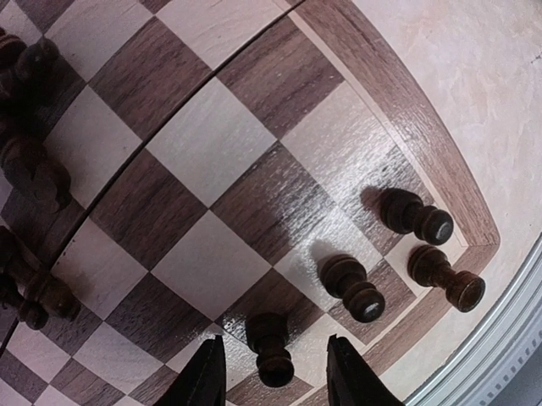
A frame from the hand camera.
Question: Say the depth of the board located at x=212, y=152. Give it in millimeters. Number only.
Answer: 90

Question: Give me the range from the camera to point x=174, y=286. Give it in millimeters. Number only.
Answer: 97

Question: Please determine how far apart the board located at x=212, y=152 and point x=423, y=31 are. Give it in millimeters. Number only.
Answer: 118

Question: What is the depth value of point x=367, y=149, in millimeters? Number only.
Answer: 97

Question: From where the camera stands, is point x=43, y=392 or point x=63, y=25 closer?
Answer: point x=63, y=25

Question: Point x=301, y=93 from point x=43, y=392, distance, in millimeters? Number only.
Answer: 181

Question: How far does point x=174, y=286 sit from point x=74, y=139, in millimeters? Number only.
Answer: 60

